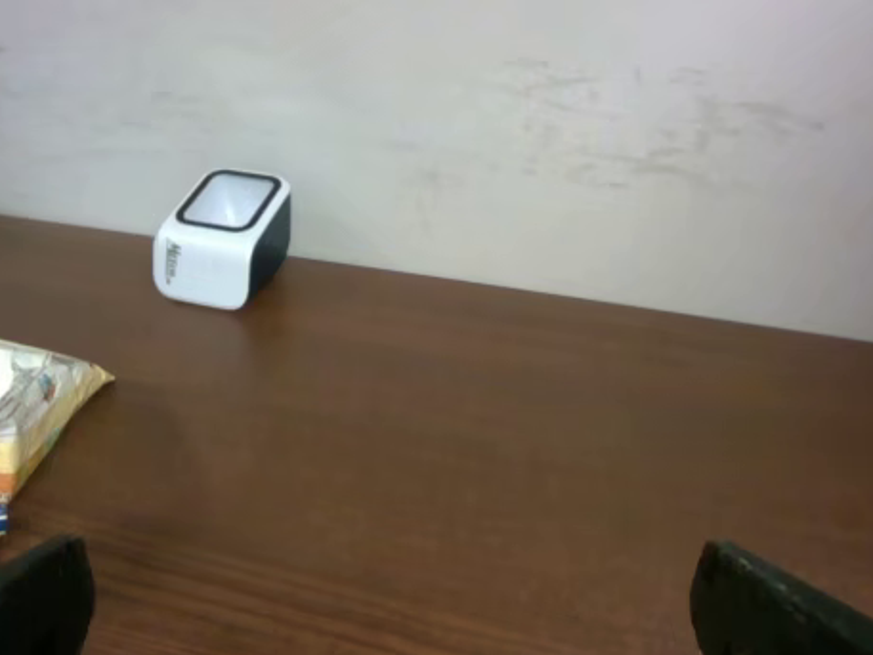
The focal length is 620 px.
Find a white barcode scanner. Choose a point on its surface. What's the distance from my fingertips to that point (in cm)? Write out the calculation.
Where the fingertips would meet: at (388, 569), depth ≈ 9.5 cm
White barcode scanner: at (224, 235), depth ≈ 51.8 cm
Forward = object depth - fingertip depth = 51.8 - 9.5 = 42.3 cm
Right of the fingertips ≈ -13.8 cm
Down from the fingertips ≈ -12.3 cm
Straight-line distance = √(forward² + right² + down²) = √(42.3² + (-13.8)² + (-12.3)²) = 46.2 cm
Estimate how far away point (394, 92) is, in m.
0.564
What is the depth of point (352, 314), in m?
0.552
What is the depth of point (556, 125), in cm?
55.1
